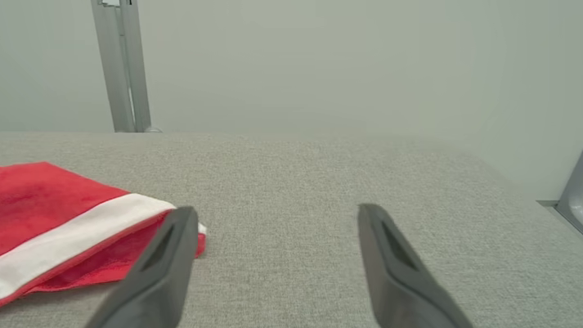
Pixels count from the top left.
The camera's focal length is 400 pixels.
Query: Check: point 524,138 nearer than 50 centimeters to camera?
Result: No.
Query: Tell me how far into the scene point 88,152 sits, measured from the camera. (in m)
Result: Close to 0.41 meters.
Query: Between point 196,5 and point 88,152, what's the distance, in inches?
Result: Around 16 inches, point to point.
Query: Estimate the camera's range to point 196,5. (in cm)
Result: The camera is 71 centimeters from point 196,5.
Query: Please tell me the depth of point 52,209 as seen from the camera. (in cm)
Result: The camera is 25 centimeters from point 52,209.
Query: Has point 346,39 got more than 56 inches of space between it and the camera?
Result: No.
